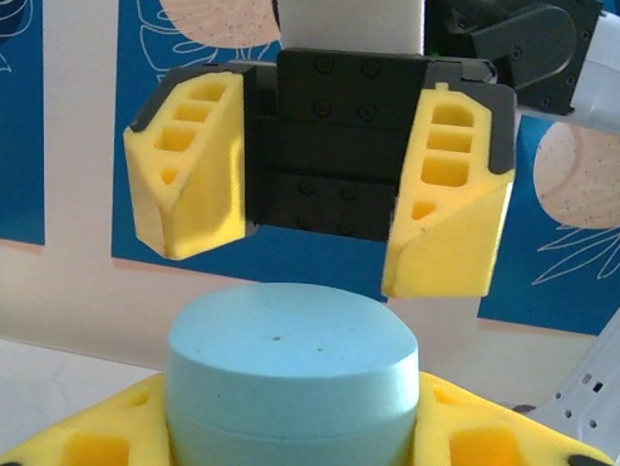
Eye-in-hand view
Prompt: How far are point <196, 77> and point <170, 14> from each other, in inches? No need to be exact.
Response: 22 inches

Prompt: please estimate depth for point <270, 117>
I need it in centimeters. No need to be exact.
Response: 18 centimeters

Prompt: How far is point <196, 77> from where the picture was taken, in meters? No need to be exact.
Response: 0.16 meters

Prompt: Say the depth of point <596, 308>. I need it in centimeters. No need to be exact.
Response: 68 centimeters

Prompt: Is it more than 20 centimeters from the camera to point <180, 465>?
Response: nope

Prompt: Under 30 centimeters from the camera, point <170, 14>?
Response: nope

